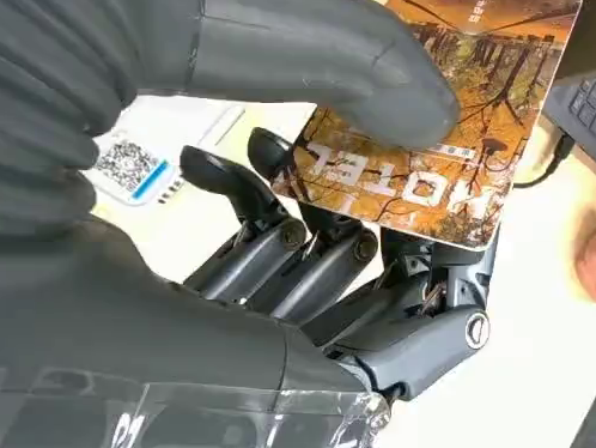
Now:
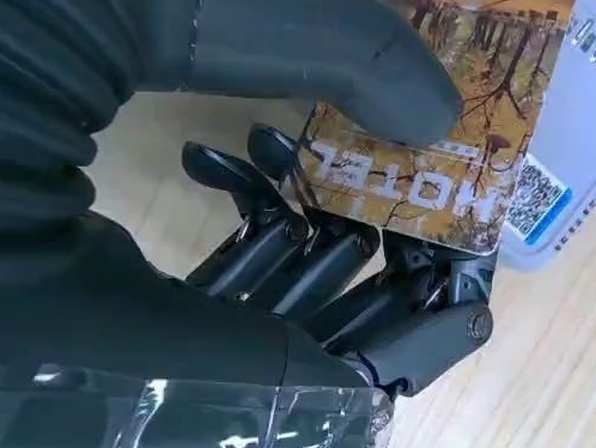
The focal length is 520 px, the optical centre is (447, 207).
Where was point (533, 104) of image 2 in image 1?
moved
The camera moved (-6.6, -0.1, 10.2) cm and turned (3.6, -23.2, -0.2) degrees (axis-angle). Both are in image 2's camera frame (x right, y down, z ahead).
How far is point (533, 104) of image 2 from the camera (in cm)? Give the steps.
In image 1: it moved, so can't triangulate
Depth ≈ 12.8 cm
